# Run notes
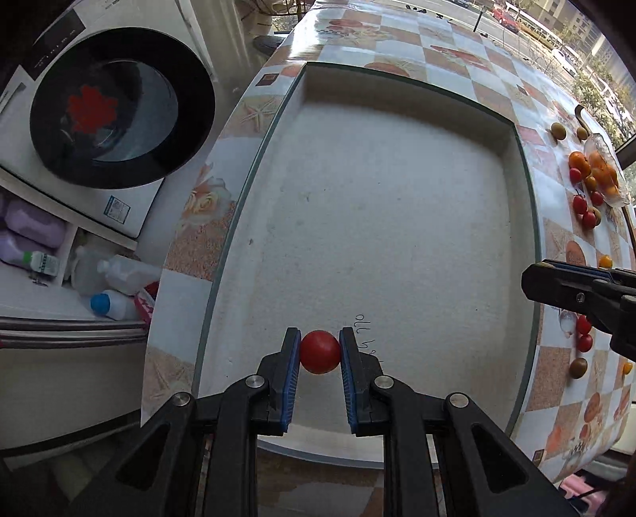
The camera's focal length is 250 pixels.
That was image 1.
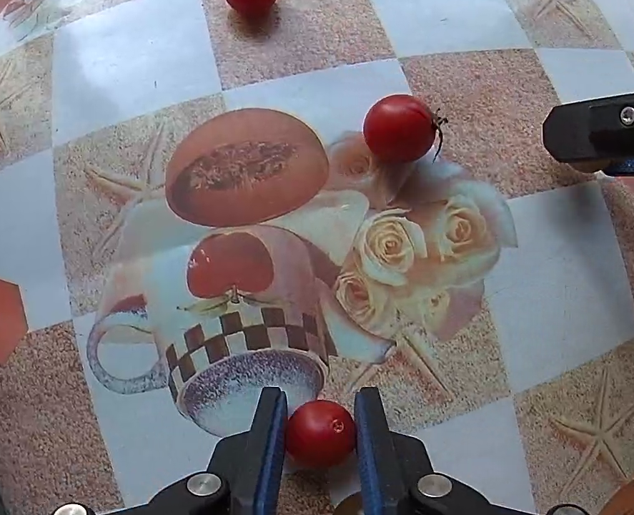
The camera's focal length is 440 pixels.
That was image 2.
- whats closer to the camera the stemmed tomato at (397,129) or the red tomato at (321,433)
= red tomato
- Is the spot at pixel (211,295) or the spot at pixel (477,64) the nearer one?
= spot at pixel (211,295)
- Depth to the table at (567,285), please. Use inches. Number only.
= 5.5
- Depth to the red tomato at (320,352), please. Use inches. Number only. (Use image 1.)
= 4.3
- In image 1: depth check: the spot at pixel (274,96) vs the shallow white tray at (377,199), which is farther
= spot at pixel (274,96)
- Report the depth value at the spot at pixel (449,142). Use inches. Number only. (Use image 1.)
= 7.0
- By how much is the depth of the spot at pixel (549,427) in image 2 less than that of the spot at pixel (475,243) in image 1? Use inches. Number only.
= 1.2
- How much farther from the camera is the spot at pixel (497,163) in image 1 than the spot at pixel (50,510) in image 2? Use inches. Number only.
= 2.5
